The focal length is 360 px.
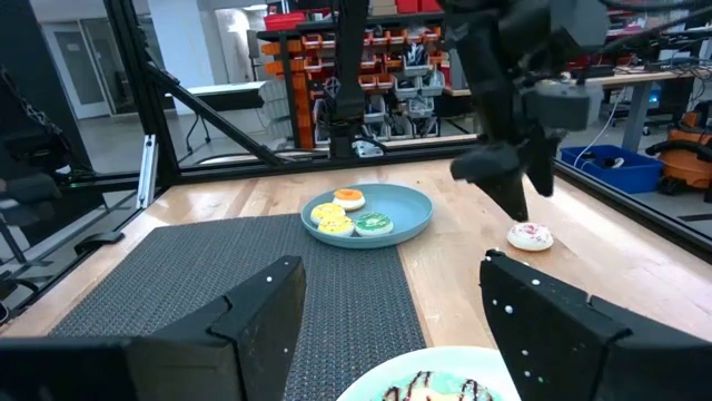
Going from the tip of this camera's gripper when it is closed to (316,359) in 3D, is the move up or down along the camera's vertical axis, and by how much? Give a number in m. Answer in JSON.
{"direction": "down", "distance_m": 0.105}

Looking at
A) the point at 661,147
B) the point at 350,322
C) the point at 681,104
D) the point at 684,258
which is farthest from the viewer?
the point at 681,104

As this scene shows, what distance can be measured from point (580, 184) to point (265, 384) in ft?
2.00

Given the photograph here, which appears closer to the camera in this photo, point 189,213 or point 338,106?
point 189,213

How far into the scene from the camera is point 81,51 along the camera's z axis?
157.97 inches

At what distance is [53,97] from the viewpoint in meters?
2.85

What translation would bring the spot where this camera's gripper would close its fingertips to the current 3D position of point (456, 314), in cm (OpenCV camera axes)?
(7.6, 8.0, 21.1)

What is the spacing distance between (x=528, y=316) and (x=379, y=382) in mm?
186

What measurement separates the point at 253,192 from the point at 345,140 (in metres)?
0.21

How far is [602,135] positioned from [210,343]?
4.15m

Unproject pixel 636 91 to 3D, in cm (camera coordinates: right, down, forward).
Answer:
(211.7, -85.0, 273.2)

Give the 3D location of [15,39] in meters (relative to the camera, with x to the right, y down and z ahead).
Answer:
(-2.469, -1.173, 2.579)

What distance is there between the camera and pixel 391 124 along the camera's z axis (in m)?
2.52

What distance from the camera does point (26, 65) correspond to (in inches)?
103.70

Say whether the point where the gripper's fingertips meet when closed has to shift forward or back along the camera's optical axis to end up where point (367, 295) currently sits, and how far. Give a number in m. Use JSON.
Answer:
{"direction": "forward", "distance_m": 0.245}

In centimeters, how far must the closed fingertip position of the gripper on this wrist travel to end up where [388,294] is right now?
25.4

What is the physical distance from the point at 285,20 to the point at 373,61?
0.59 m

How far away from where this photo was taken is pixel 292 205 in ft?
1.91

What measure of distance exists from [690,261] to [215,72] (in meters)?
4.73

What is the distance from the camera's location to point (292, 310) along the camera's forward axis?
87mm

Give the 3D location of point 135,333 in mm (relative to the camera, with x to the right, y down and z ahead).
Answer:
(-207, 120, 331)

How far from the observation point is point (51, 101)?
110.92 inches

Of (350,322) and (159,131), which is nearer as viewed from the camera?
(350,322)

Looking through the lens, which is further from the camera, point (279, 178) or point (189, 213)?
point (279, 178)

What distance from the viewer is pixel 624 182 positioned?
2.50 metres

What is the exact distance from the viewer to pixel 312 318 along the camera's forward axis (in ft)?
1.09

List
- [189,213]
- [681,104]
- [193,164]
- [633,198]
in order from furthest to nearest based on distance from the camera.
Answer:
1. [681,104]
2. [193,164]
3. [189,213]
4. [633,198]
